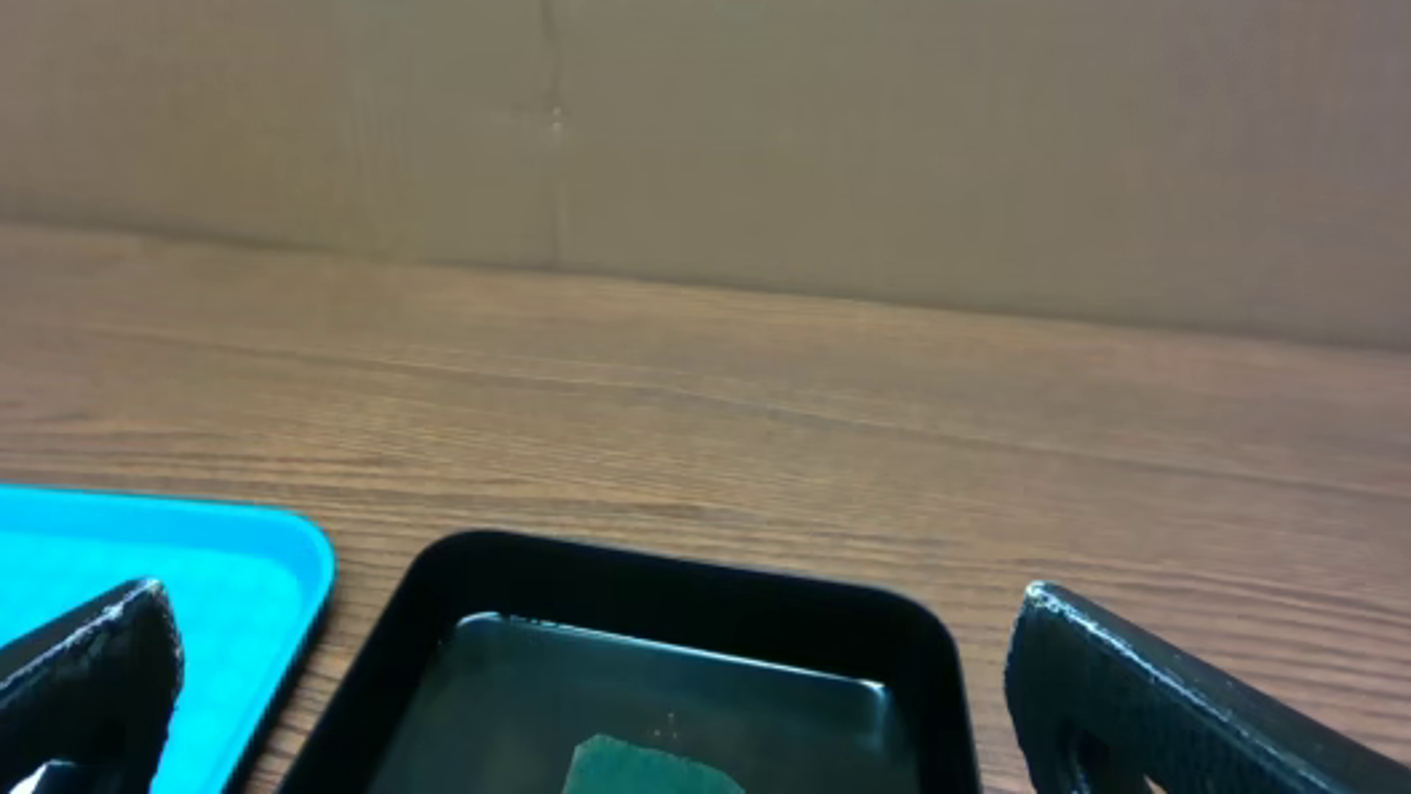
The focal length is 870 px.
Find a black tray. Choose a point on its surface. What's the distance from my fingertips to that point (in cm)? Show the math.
Where the fingertips would meet: pixel (586, 627), depth ≈ 9.5 cm
Black tray: pixel (551, 642), depth ≈ 33.1 cm
Forward = object depth − fingertip depth = 33.1 − 9.5 = 23.6 cm
Right of the fingertips ≈ -1.4 cm
Down from the fingertips ≈ 9.3 cm
Total distance = √(forward² + right² + down²) = √(23.6² + (-1.4)² + 9.3²) = 25.4 cm
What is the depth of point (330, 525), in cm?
40.3
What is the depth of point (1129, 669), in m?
0.07
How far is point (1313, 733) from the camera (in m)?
0.06
